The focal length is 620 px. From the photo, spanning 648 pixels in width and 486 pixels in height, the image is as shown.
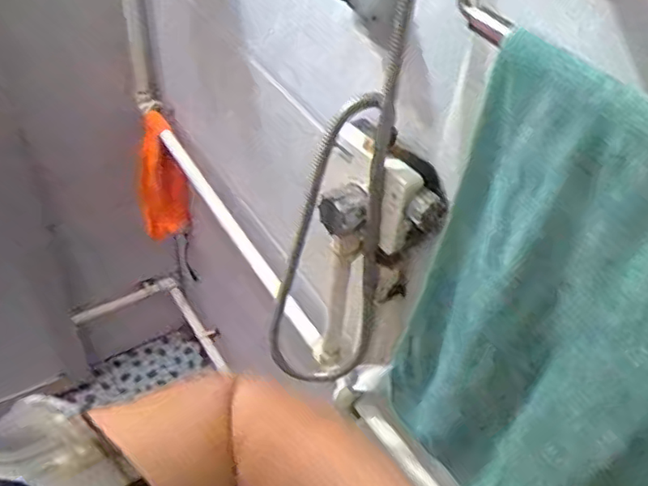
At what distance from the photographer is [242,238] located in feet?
5.089

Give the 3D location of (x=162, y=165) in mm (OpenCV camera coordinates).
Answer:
(-371, -178, 1419)

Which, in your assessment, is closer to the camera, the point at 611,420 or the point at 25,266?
the point at 611,420

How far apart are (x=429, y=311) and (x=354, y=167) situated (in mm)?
219

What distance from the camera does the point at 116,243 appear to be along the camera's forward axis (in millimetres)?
1662

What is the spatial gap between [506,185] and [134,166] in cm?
121.8

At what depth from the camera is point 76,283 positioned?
1.721 m

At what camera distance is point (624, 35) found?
1.370 ft

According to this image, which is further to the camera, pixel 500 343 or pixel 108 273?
pixel 108 273

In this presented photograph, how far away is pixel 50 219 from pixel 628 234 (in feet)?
4.956

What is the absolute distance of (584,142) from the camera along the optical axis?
12.82 inches

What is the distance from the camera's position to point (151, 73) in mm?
1313

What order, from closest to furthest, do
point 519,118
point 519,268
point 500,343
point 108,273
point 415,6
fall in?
point 519,118 < point 519,268 < point 500,343 < point 415,6 < point 108,273

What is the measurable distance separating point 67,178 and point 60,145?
0.104 metres

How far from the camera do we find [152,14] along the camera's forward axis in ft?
3.866

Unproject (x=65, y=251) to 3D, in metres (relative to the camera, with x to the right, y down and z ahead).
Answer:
(-0.687, 0.023, 1.640)

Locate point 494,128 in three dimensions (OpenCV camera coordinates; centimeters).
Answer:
(10.3, -6.9, 37.2)

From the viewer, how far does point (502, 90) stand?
35.8 centimetres

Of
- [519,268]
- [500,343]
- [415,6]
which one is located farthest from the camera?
[415,6]

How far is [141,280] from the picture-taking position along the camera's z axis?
5.800ft

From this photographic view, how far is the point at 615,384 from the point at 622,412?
18 mm

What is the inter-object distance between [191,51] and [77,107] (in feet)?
1.053
